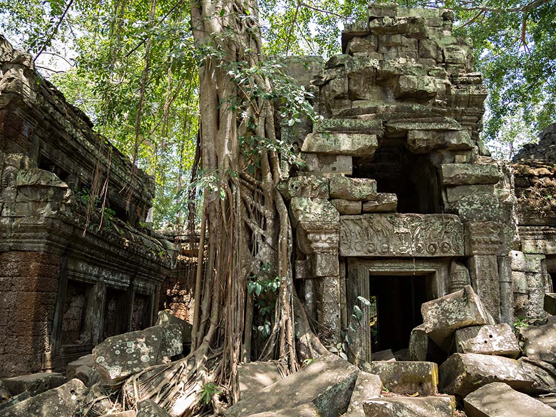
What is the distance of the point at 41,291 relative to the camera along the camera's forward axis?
5.94 meters

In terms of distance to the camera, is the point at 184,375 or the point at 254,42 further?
the point at 254,42

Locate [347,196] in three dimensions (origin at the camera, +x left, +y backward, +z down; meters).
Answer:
(-0.76, -5.08, -0.13)

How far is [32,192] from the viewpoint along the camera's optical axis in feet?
19.9

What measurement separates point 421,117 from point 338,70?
3.73 ft

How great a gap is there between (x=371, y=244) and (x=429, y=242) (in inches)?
25.8

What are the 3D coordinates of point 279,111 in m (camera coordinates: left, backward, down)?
(-0.01, -5.12, -1.07)

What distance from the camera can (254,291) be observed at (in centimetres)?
463

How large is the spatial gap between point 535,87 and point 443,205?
6436 millimetres

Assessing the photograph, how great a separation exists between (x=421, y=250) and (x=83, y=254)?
4.86 m

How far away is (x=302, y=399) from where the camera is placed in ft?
10.5

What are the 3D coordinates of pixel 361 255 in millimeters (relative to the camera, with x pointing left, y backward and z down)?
(-905, -5055, 511)

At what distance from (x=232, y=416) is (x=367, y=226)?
2.62m

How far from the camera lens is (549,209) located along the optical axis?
8.34 meters

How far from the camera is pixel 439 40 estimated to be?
5.89 meters

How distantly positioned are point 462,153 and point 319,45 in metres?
5.98

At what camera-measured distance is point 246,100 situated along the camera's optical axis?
17.2 ft

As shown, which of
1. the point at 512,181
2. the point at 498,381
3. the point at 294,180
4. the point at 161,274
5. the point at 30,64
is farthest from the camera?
the point at 161,274

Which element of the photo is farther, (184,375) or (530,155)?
(530,155)

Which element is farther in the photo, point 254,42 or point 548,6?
point 548,6

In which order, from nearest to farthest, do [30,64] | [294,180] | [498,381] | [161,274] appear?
1. [498,381]
2. [294,180]
3. [30,64]
4. [161,274]

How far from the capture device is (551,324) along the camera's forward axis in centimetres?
470

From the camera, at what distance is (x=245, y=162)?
518 centimetres
